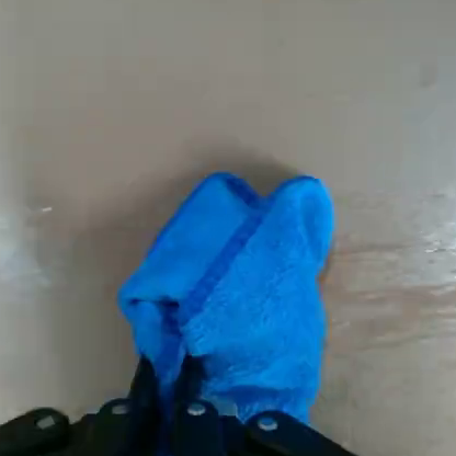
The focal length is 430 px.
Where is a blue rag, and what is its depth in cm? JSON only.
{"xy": [221, 292], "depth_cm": 13.4}
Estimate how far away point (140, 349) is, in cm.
13.4
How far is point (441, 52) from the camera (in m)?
0.14
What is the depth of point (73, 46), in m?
0.14
